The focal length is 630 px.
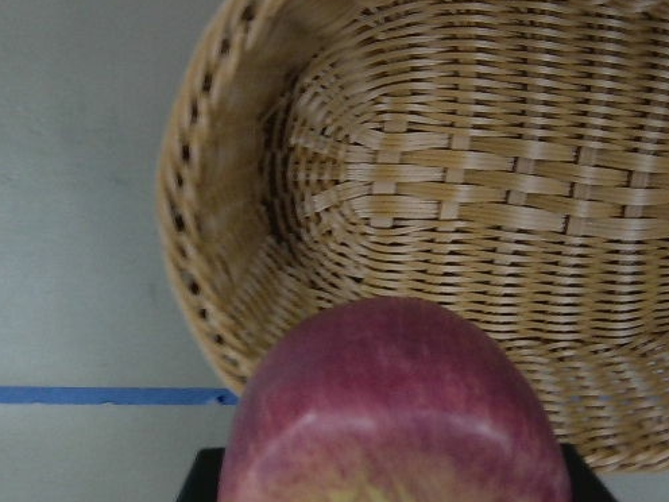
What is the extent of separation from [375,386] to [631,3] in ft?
0.84

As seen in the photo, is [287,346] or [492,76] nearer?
[287,346]

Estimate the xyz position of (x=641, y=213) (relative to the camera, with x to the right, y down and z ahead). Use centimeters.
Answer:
(15.8, -1.9, 32.2)

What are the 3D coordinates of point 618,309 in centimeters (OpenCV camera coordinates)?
(15.0, 3.1, 33.2)

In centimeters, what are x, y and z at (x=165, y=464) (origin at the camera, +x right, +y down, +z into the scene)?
(-9.3, 11.7, 34.5)

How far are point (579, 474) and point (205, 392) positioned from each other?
237mm

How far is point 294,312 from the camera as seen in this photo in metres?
0.30

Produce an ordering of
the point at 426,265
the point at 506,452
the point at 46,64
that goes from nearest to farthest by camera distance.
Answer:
1. the point at 506,452
2. the point at 46,64
3. the point at 426,265

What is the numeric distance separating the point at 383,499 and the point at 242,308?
15.6 cm

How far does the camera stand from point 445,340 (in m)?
0.13

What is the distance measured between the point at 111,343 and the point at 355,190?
14.7cm

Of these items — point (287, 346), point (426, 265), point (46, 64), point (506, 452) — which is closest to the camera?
point (506, 452)

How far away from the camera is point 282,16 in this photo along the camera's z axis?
0.746 ft

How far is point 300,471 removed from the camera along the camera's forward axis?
0.12 meters

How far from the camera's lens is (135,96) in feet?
0.94

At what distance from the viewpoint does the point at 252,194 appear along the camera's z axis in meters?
0.29

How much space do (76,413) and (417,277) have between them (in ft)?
0.63

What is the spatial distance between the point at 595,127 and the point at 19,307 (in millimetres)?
299

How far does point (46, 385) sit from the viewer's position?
324 millimetres

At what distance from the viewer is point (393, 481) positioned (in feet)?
0.38

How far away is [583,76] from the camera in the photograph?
0.992 ft

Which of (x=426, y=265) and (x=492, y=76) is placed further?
(x=426, y=265)

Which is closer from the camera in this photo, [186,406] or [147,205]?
[147,205]
